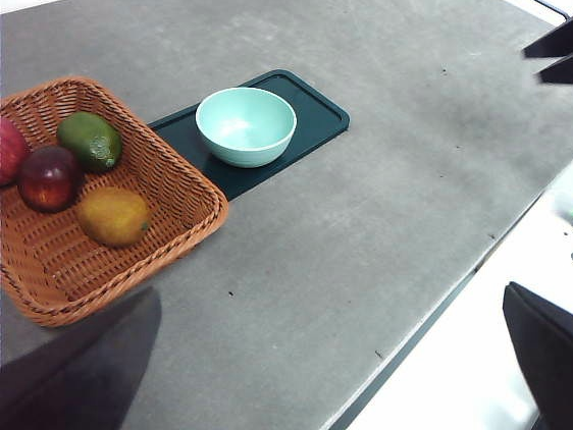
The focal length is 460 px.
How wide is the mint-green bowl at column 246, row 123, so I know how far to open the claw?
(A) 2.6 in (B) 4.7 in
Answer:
(B) 4.7 in
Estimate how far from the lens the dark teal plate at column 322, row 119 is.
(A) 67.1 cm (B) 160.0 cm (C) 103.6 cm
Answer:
(A) 67.1 cm
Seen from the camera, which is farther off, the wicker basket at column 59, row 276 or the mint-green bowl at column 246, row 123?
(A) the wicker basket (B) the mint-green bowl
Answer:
(B) the mint-green bowl
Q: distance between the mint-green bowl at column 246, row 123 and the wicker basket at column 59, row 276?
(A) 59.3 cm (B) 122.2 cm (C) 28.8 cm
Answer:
(C) 28.8 cm
